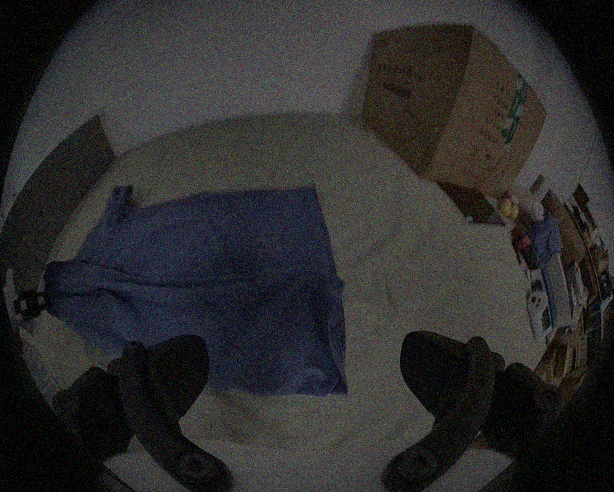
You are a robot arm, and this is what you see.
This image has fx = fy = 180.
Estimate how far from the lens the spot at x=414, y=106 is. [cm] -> 37.7 centimeters
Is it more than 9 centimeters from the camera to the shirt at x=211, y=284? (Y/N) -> Y
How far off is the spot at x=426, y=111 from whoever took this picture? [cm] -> 33.4 centimeters
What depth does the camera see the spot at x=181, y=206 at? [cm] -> 28.4 centimeters
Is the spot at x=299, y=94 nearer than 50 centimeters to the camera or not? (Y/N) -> N
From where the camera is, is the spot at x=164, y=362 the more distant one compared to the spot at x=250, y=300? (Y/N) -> N
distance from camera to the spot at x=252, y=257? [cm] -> 24.4 centimeters
